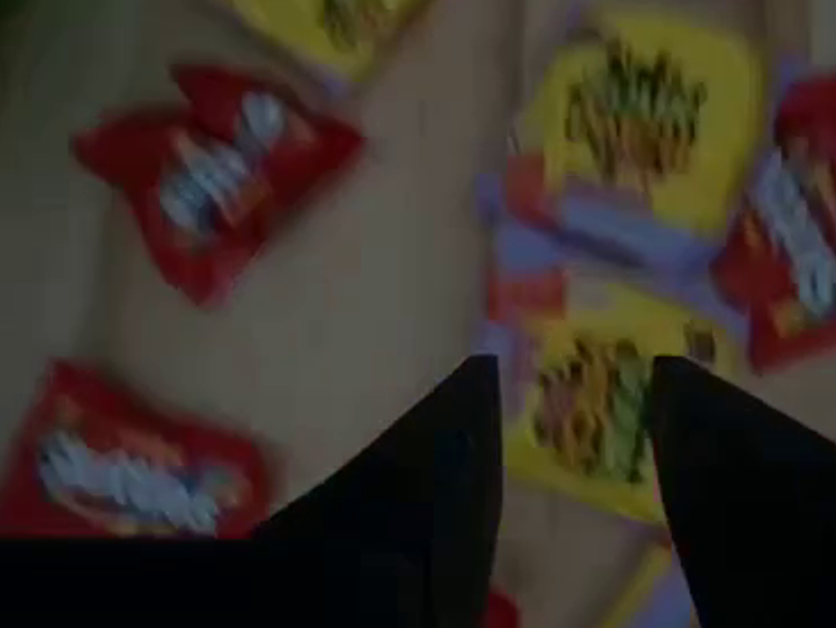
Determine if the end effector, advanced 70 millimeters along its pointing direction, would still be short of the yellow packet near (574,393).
Yes

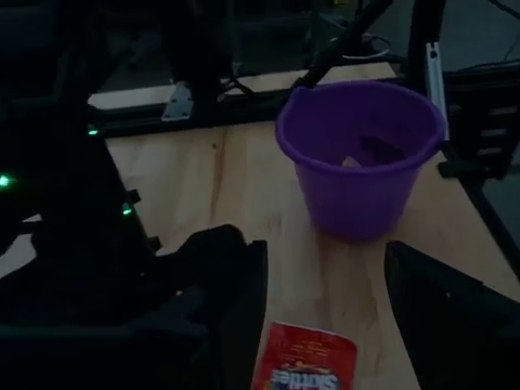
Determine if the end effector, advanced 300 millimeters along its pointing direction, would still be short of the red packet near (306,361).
No

